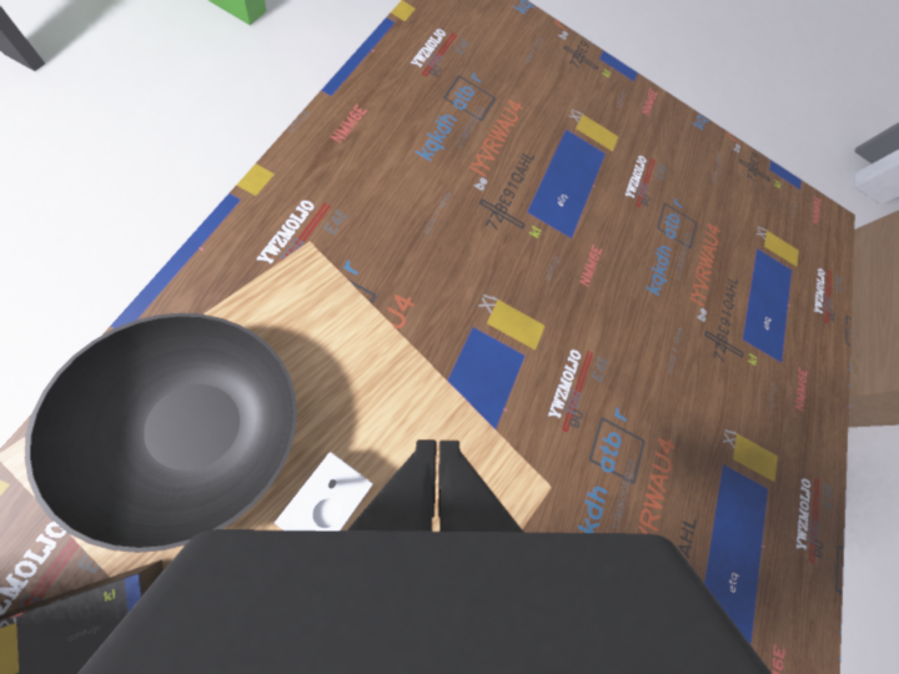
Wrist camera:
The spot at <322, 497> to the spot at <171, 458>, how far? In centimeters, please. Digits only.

13

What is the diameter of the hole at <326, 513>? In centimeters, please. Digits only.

2

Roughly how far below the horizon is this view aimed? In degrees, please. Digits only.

68

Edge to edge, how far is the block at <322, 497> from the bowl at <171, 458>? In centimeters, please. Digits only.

2

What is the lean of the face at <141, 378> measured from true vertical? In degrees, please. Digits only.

57

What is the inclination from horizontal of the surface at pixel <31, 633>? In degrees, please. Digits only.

0

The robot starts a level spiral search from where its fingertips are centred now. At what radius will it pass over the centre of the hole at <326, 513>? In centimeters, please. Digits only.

6

